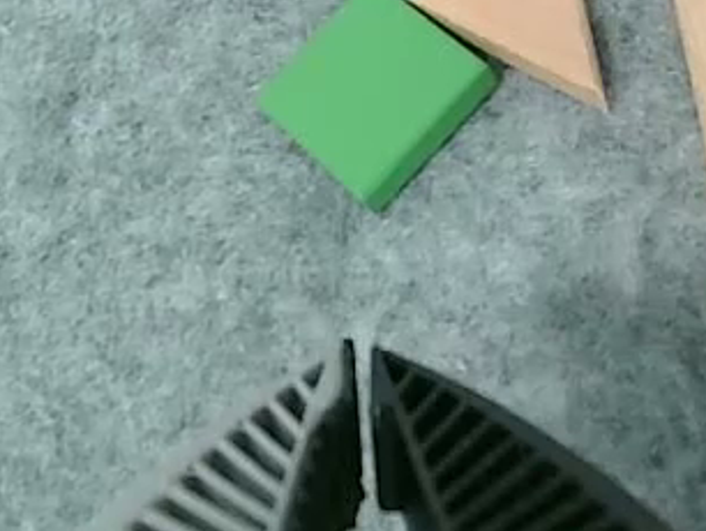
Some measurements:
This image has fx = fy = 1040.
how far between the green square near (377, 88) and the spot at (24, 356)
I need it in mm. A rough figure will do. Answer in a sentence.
In the real scene, the green square near (377, 88) and the spot at (24, 356) are separated by 90 mm, point to point.
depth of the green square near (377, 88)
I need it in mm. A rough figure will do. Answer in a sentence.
From where the picture was taken, the green square near (377, 88) is about 200 mm away.
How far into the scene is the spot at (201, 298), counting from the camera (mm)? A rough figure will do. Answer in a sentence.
As far as I can tell, the spot at (201, 298) is 210 mm from the camera.
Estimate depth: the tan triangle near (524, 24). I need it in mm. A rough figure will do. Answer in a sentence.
From the lens, the tan triangle near (524, 24) is about 193 mm away.
